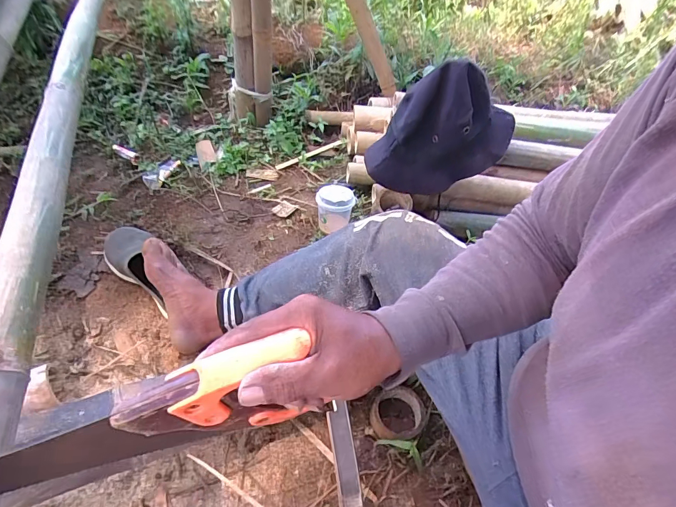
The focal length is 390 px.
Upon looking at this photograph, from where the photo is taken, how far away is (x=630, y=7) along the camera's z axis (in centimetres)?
185.6

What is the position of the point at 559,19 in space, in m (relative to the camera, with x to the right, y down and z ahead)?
(0.960, -1.017, 1.676)

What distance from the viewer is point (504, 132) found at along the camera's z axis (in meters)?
0.753

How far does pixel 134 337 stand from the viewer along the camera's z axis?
70.5cm

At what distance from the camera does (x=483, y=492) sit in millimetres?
386

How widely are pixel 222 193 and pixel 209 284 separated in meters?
0.306

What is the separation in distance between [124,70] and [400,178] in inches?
42.63

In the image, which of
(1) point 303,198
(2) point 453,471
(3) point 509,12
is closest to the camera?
(2) point 453,471

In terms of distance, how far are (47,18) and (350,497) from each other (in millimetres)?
1652

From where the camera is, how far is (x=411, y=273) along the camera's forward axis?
1.725ft

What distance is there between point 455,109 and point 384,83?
0.625 metres

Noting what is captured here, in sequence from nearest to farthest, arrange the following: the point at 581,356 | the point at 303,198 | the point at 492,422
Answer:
the point at 581,356
the point at 492,422
the point at 303,198

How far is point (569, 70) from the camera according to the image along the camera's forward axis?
1434mm

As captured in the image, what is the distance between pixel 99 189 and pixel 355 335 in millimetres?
990

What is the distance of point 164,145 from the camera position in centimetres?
111.9

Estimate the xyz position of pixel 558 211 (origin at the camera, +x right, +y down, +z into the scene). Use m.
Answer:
(0.179, -0.034, 0.314)

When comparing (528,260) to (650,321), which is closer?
(650,321)

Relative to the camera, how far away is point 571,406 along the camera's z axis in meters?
0.240

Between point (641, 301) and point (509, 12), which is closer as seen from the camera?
point (641, 301)

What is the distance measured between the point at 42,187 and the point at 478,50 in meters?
1.452

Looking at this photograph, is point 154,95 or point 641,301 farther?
point 154,95

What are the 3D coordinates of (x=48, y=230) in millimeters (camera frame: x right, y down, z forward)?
(-368, -29, 491)

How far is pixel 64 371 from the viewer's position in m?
0.656
